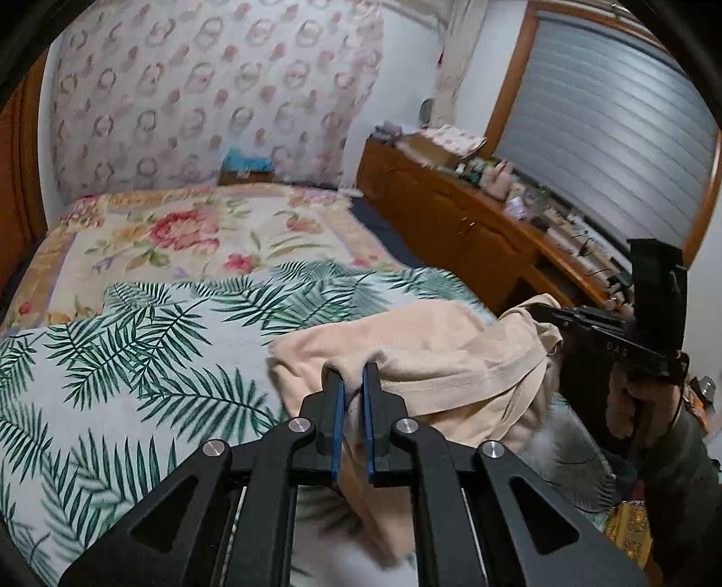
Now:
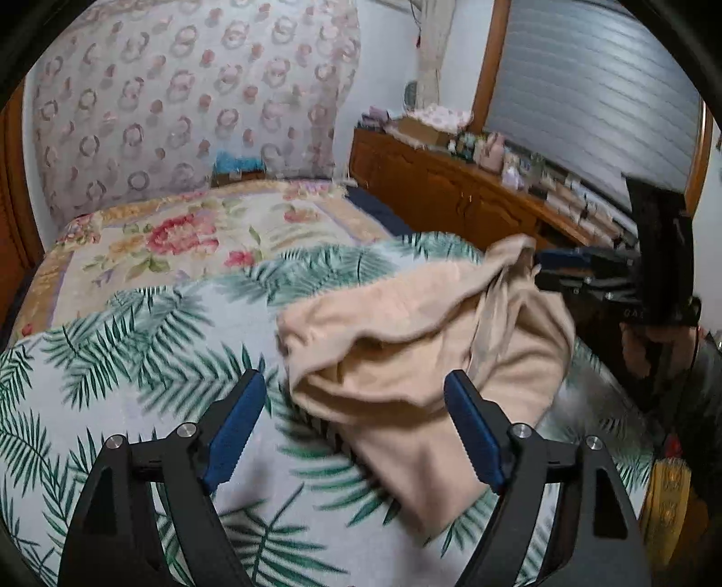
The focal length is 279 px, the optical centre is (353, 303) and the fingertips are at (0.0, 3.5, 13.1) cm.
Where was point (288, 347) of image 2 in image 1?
[278, 375]
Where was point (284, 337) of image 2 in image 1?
[276, 365]
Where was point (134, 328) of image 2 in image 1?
[135, 338]
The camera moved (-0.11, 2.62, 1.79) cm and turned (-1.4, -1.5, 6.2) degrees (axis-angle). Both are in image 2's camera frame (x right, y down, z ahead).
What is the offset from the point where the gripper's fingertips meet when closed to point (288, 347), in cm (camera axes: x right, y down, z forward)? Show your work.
Match in image 1: (278, 375)
Lens distortion: too large to triangulate
Estimated depth ≈ 19.7 cm
Right of the camera ≈ -4.8 cm
Down from the camera ≈ 3.2 cm
From the fingertips = (right, down, depth) − fingertips = (-4.8, 3.2, 19.7) − (0.0, 3.5, 13.1) = (-4.8, -0.3, 6.6) cm
Between the fingers? no
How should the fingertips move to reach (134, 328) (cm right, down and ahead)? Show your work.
Match in image 1: (135, 338)
Lens distortion: too large to triangulate
Estimated depth ≈ 18.5 cm
Right of the camera ≈ -19.0 cm
Down from the camera ≈ 2.1 cm
From the fingertips = (right, down, depth) − fingertips = (-19.0, 2.1, 18.5) − (0.0, 3.5, 13.1) = (-19.0, -1.4, 5.4) cm
Between the fingers? no
